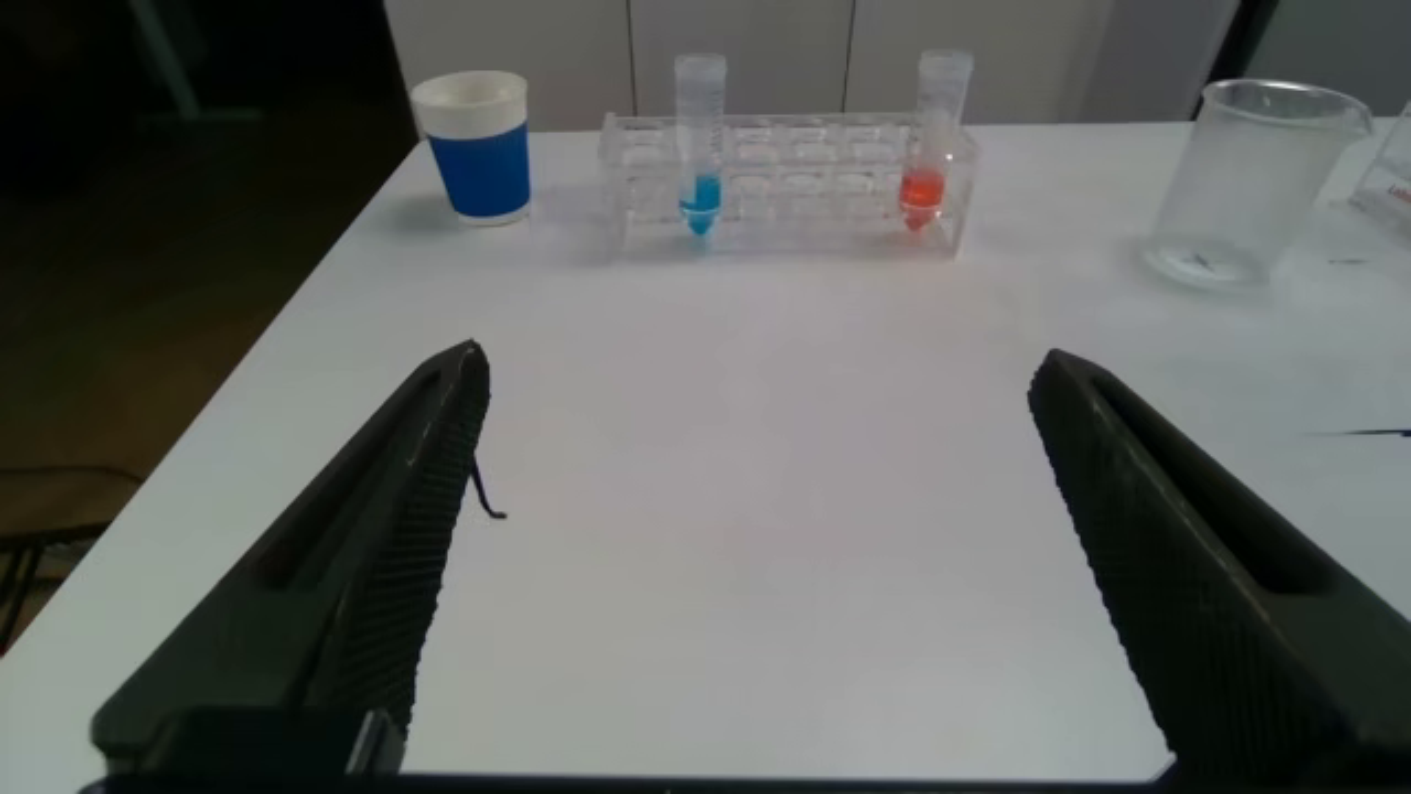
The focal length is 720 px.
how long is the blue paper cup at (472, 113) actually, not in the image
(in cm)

10.6 cm

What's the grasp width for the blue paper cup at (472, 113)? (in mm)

63 mm

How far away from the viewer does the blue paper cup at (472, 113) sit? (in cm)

46.5 cm

